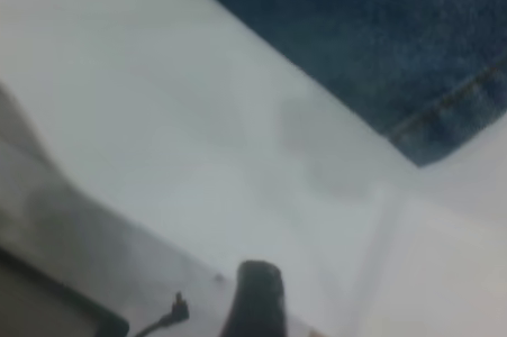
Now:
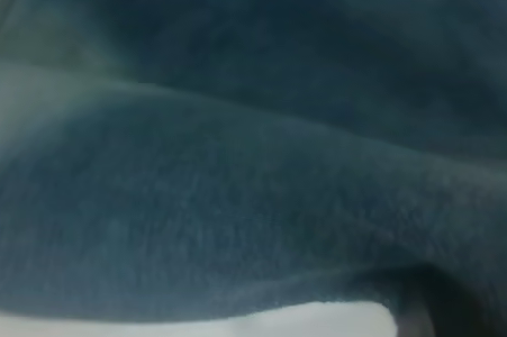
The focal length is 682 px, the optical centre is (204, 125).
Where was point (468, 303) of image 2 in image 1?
on the gripper
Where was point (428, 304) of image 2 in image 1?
on the gripper
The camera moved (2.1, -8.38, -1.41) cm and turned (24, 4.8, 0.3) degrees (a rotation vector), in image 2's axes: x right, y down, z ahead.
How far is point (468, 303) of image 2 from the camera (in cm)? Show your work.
In image 1: it moves with the camera, so can't triangulate
Depth ≈ 10.6 cm
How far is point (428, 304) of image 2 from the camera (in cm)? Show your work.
In image 1: it moves with the camera, so can't triangulate
Depth ≈ 10.6 cm
